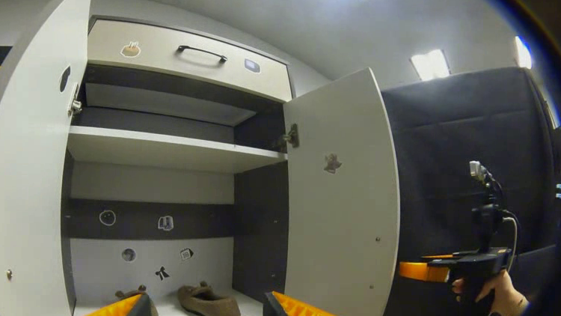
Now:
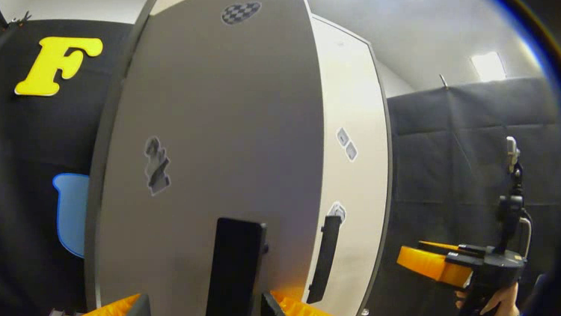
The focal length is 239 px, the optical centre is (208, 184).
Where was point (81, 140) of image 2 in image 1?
hidden
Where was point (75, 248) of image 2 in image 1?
hidden
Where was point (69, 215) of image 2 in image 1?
hidden
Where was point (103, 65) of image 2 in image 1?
hidden
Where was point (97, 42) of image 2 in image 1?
hidden
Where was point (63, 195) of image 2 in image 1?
hidden
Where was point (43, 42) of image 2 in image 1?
out of view
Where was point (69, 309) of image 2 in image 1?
out of view
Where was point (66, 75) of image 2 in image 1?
hidden
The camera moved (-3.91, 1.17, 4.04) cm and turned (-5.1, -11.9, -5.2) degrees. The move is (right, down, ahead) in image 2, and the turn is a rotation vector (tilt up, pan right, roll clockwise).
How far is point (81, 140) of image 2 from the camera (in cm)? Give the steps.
In image 1: hidden, so can't triangulate
Estimated depth ≈ 77.8 cm
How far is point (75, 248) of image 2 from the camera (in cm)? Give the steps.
In image 1: hidden, so can't triangulate
Estimated depth ≈ 75.0 cm
